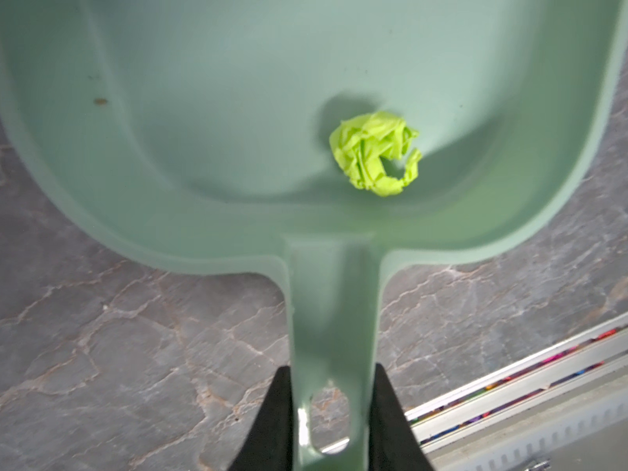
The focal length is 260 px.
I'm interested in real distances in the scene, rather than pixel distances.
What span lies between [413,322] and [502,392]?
0.358ft

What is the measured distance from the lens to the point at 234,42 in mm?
79

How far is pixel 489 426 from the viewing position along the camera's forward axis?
197 mm

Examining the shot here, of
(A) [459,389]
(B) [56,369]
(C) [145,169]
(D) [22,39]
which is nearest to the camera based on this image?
(D) [22,39]

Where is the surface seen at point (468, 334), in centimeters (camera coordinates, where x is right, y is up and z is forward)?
(8.6, -5.1, 14.5)

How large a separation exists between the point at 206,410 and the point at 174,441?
0.101 feet

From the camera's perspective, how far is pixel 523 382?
17.9cm

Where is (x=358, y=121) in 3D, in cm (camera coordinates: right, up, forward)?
(1.4, 3.3, 8.1)

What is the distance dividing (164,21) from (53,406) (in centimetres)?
16.5

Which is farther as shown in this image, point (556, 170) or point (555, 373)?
point (555, 373)

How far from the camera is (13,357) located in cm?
11.7

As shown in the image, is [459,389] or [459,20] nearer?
[459,20]

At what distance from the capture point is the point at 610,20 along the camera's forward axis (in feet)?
0.20

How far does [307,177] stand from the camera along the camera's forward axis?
9.4 centimetres

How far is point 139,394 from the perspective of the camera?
135mm

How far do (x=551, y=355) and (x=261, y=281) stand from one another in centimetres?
19.4

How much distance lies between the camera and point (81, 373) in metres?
0.12

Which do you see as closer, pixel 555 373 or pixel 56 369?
pixel 56 369

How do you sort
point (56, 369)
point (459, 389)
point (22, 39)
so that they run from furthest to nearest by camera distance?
point (459, 389), point (56, 369), point (22, 39)

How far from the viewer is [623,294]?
14.6 centimetres

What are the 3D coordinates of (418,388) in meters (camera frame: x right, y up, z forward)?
(0.064, -0.087, 0.160)

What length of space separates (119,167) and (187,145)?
0.02 meters

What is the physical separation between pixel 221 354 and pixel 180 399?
0.120ft
